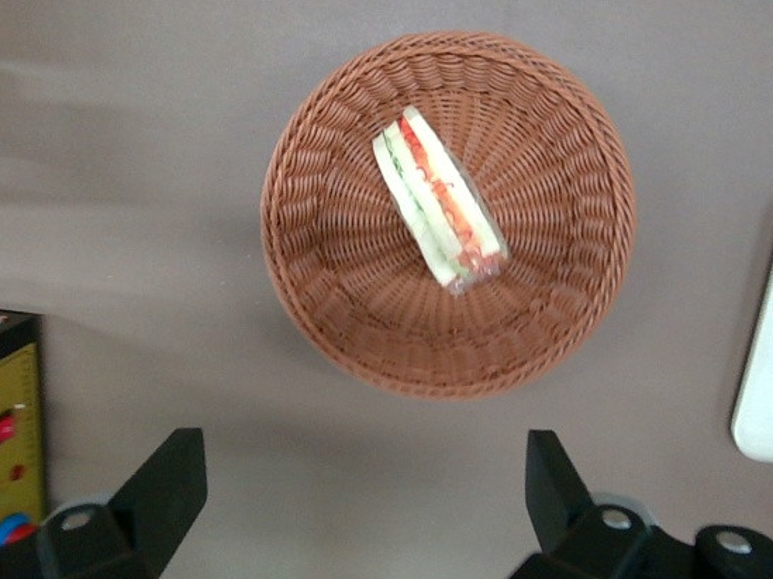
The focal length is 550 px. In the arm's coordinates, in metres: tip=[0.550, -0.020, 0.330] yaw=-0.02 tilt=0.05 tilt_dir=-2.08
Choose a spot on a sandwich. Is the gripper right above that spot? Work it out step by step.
Sandwich: at (438, 199)
Going straight down, the gripper lands at: (403, 246)
Error right in the picture ~ 0.028 m
Error up in the picture ~ 0.048 m
Picture right, in the arm's axes = (cos(yaw), sin(yaw)) = (cos(-0.02), sin(-0.02)) = (1.000, -0.020)
Picture up, in the arm's axes = (-sin(yaw), cos(yaw)) = (0.020, 1.000)
Move = error right * picture right + error up * picture up = 0.028 * (1.000, -0.020) + 0.048 * (0.020, 1.000) = (0.029, 0.047) m
New position = tip + move = (0.550, -0.020) + (0.029, 0.047) = (0.579, 0.027) m
Length of the move = sqrt(0.029**2 + 0.047**2) = 0.055 m
Lined up (within 0.02 m)? 0.055 >= 0.02, so no
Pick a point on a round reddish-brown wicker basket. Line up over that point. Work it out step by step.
Round reddish-brown wicker basket: at (296, 241)
Going straight down, the gripper lands at: (403, 246)
Error right in the picture ~ -0.088 m
Error up in the picture ~ 0.008 m
Picture right, in the arm's axes = (cos(yaw), sin(yaw)) = (cos(-0.02), sin(-0.02)) = (1.000, -0.020)
Picture up, in the arm's axes = (-sin(yaw), cos(yaw)) = (0.020, 1.000)
Move = error right * picture right + error up * picture up = -0.088 * (1.000, -0.020) + 0.008 * (0.020, 1.000) = (-0.088, 0.010) m
New position = tip + move = (0.550, -0.020) + (-0.088, 0.010) = (0.462, -0.010) m
Length of the move = sqrt((-0.088)**2 + 0.010**2) = 0.089 m
Lined up before moving (within 0.02 m)? 0.089 >= 0.02, so no
